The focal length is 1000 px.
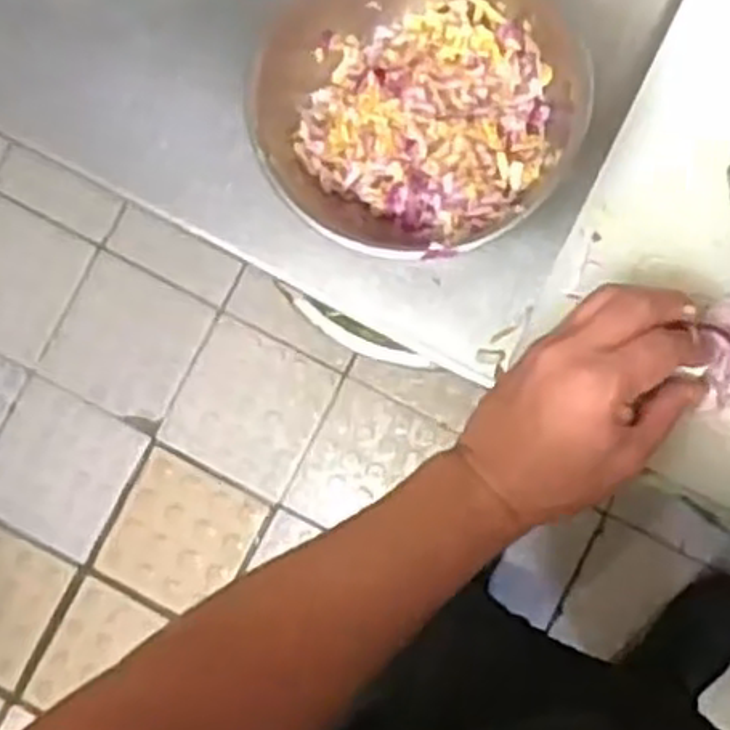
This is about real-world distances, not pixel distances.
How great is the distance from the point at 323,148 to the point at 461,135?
0.243 feet

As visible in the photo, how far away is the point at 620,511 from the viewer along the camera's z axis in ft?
4.298

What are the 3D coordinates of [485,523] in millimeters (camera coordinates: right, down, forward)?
(56, 73, 464)

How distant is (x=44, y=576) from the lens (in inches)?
58.53

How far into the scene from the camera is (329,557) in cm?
43.9

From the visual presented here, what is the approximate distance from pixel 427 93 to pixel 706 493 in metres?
0.258

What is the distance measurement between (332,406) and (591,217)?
2.963ft

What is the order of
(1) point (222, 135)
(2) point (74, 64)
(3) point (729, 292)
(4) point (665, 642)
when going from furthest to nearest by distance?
(4) point (665, 642)
(2) point (74, 64)
(1) point (222, 135)
(3) point (729, 292)

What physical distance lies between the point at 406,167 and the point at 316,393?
35.46 inches

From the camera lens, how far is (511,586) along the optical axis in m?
1.330

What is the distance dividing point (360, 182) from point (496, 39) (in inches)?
4.20

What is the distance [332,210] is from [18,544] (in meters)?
1.090

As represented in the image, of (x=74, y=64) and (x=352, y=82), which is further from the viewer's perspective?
(x=74, y=64)

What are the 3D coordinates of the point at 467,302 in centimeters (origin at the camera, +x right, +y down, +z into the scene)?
(5.8, -3.5, 56.2)

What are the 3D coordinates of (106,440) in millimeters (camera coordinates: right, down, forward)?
(-345, 101, 1439)

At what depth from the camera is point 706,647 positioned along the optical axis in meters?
1.252

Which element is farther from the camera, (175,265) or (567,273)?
(175,265)

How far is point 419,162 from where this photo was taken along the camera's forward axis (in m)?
0.530

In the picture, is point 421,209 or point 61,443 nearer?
point 421,209

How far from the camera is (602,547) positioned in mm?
1320

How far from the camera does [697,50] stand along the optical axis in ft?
1.708

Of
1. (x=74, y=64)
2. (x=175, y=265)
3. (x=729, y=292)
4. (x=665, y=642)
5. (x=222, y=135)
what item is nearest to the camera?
(x=729, y=292)

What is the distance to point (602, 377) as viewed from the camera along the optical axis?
17.43 inches
